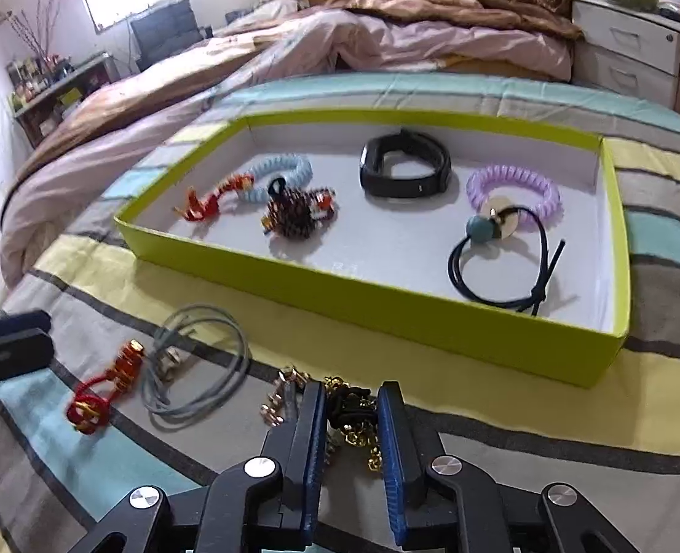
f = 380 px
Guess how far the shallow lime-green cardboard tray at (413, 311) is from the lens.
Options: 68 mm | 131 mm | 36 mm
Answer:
131 mm
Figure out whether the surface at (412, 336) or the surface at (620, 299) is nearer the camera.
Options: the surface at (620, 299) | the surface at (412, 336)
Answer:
the surface at (620, 299)
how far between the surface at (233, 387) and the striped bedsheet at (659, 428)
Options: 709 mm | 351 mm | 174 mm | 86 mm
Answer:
174 mm
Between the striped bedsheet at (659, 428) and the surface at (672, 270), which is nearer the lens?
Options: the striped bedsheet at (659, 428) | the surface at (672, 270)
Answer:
the striped bedsheet at (659, 428)
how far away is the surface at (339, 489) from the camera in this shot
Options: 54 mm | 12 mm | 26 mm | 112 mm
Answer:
112 mm
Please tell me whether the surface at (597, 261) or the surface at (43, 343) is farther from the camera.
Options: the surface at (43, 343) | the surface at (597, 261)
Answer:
the surface at (597, 261)
